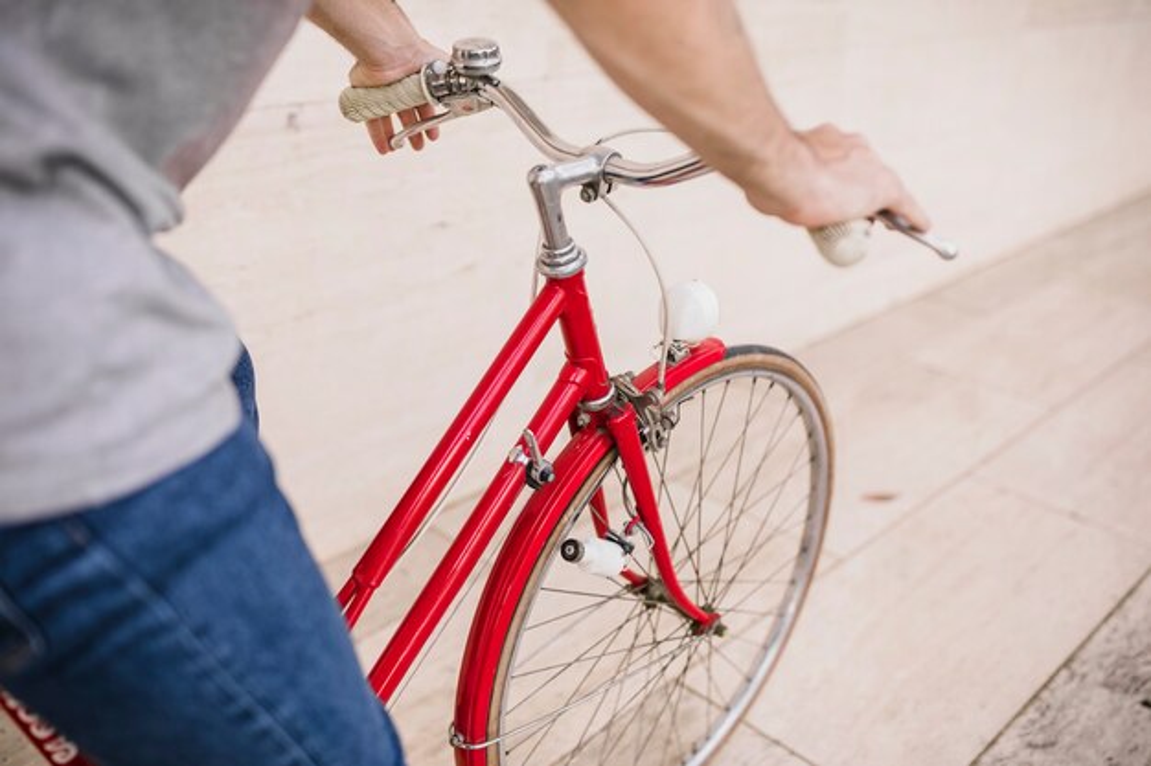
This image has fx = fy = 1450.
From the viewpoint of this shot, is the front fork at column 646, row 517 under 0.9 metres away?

No.

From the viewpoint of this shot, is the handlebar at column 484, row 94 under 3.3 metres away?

Yes.

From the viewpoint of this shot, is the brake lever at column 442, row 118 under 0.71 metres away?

No.

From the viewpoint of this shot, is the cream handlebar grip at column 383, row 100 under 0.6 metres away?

No.

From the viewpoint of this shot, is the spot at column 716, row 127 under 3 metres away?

Yes.

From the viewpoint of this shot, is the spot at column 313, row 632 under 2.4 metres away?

Yes.

